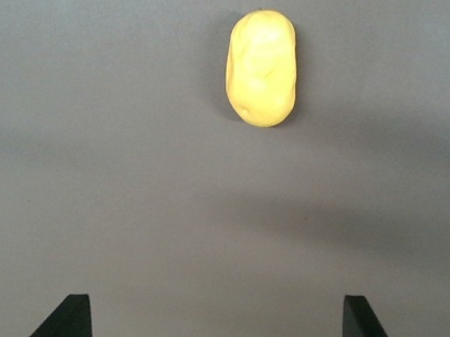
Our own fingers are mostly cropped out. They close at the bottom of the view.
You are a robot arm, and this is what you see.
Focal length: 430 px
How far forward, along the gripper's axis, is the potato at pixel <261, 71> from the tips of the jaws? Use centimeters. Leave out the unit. 15.5
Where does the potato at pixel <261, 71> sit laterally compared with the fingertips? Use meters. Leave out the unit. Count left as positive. -0.022
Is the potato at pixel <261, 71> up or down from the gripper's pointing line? up
